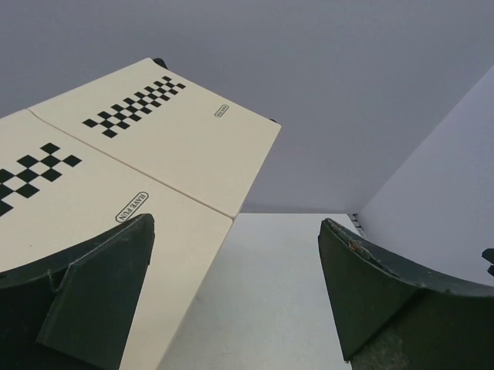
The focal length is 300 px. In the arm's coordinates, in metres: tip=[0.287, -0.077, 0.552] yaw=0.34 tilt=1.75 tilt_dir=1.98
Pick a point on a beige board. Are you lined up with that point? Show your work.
Beige board: pixel (199, 142)
Spot straight below the gripper: (184, 322)
Gap right in the picture ≈ -0.023 m, ignoring height (the point only appears right of the landing spot because of the viewpoint)
Gap up in the picture ≈ 0.221 m
Picture right, in the arm's axes = (cos(yaw), sin(yaw)) = (cos(0.34), sin(0.34)) = (0.943, 0.333)
Picture up, in the arm's axes = (-sin(yaw), cos(yaw)) = (-0.333, 0.943)
Move = gap right × picture right + gap up × picture up = -0.023 × (0.943, 0.333) + 0.221 × (-0.333, 0.943) = (-0.095, 0.201) m
Target = tip + move = (0.287, -0.077) + (-0.095, 0.201) = (0.192, 0.124) m
Distance to move = √((-0.095)² + 0.201²) = 0.222 m
Lined up (within 0.02 m)? 0.222 ≥ 0.02, so no
